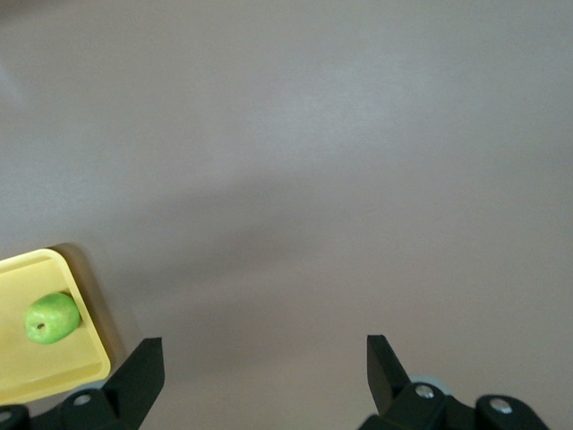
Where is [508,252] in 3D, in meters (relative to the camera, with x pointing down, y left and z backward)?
(0.064, -0.395, -0.616)

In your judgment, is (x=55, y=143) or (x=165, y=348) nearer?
(x=55, y=143)

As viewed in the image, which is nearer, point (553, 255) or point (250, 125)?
point (250, 125)

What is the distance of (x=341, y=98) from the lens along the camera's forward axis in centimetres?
56.1

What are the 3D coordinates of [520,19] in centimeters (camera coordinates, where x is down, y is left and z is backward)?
(-30.7, -36.1, -53.5)

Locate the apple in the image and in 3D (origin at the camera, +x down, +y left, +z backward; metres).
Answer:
(51,318), at (0.169, 0.392, -0.566)

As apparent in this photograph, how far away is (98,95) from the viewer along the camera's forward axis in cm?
55.9

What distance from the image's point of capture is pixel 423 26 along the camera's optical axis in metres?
0.537

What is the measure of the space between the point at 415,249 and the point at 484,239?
124 millimetres

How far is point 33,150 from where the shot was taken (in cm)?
57.7

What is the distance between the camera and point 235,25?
0.537 meters

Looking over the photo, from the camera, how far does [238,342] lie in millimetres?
655

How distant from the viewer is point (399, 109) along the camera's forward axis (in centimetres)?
56.4

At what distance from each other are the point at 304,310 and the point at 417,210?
27.1cm

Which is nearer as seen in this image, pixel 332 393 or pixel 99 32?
pixel 99 32

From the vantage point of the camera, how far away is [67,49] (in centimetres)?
54.4

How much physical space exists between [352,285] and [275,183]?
0.759 ft

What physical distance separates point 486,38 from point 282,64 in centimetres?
32.4
